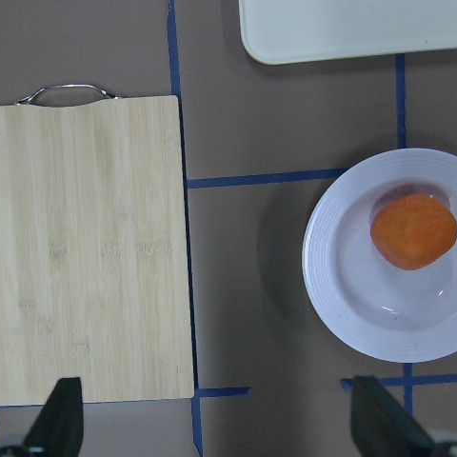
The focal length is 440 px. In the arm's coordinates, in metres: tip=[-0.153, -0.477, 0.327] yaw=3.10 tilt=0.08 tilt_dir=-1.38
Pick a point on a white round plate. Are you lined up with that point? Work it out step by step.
White round plate: pixel (397, 314)
Where the gripper would land: (198, 271)
Offset right in the picture ≈ 0.214 m
Offset up in the picture ≈ -0.049 m
Picture right, in the arm's axes = (cos(yaw), sin(yaw)) = (cos(3.10), sin(3.10)) = (-0.999, 0.042)
Picture up, in the arm's axes = (-sin(yaw), cos(yaw)) = (-0.042, -0.999)
Move = offset right · picture right + offset up · picture up = 0.214 · (-0.999, 0.042) + (-0.049) · (-0.042, -0.999) = (-0.212, 0.058) m
New position = tip + move = (-0.153, -0.477) + (-0.212, 0.058) = (-0.365, -0.419) m
Distance to move = √((-0.212)² + 0.058²) = 0.220 m
Lined up (within 0.02 m)? 0.220 ≥ 0.02, so no
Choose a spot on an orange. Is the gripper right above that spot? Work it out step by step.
Orange: pixel (414, 230)
Where the gripper would land: (198, 271)
Offset right in the picture ≈ 0.203 m
Offset up in the picture ≈ 0.044 m
Picture right, in the arm's axes = (cos(yaw), sin(yaw)) = (cos(3.10), sin(3.10)) = (-0.999, 0.042)
Picture up, in the arm's axes = (-sin(yaw), cos(yaw)) = (-0.042, -0.999)
Move = offset right · picture right + offset up · picture up = 0.203 · (-0.999, 0.042) + 0.044 · (-0.042, -0.999) = (-0.205, -0.035) m
New position = tip + move = (-0.153, -0.477) + (-0.205, -0.035) = (-0.358, -0.512) m
Distance to move = √((-0.205)² + (-0.035)²) = 0.208 m
Lined up (within 0.02 m)? 0.208 ≥ 0.02, so no
